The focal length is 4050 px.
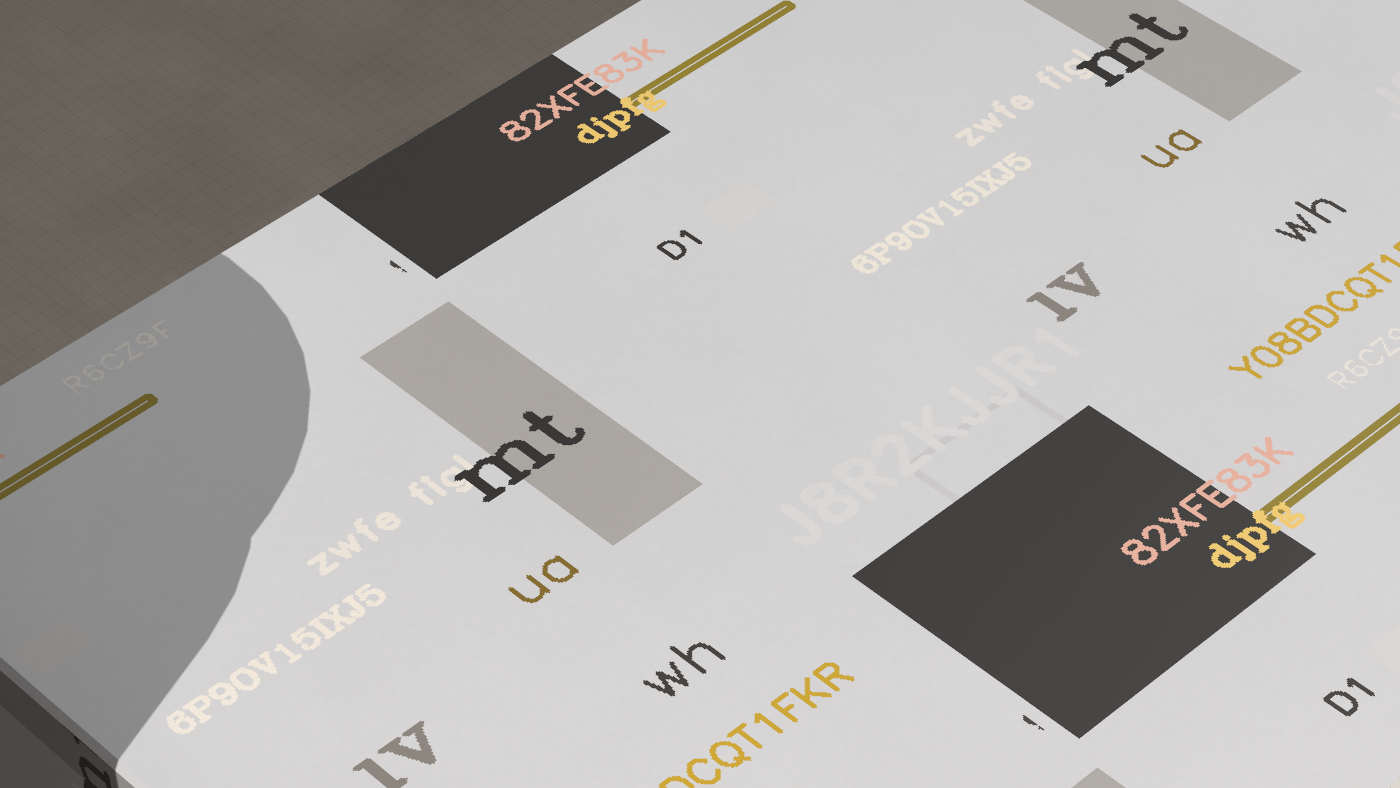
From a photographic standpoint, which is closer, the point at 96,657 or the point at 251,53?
the point at 96,657

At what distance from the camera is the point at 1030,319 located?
0.464m

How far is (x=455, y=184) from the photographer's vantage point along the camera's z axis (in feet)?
1.589

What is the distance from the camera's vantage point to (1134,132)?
488 mm

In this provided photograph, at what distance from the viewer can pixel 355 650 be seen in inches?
16.90

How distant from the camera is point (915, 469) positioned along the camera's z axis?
17.60 inches

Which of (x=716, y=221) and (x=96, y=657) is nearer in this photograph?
(x=96, y=657)

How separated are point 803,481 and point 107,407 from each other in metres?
0.080

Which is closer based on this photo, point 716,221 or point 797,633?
point 797,633

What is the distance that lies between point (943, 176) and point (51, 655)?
12.4 centimetres

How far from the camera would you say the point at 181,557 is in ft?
1.444

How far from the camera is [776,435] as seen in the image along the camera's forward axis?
45.1 cm

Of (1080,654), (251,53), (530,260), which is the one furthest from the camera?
(251,53)

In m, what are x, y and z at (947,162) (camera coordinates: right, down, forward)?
(0.030, -0.028, 0.485)

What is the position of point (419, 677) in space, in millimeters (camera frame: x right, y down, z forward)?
(-30, 30, 426)

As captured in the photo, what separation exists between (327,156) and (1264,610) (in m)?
1.415

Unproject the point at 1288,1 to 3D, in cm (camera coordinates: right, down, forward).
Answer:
(7.4, -4.9, 50.6)

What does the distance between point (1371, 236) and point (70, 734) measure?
0.531 feet

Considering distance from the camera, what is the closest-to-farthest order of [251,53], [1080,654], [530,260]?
[1080,654] → [530,260] → [251,53]

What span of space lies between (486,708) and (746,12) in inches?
4.73

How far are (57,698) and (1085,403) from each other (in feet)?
0.389

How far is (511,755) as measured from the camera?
0.418 metres

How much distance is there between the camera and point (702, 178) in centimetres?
48.4
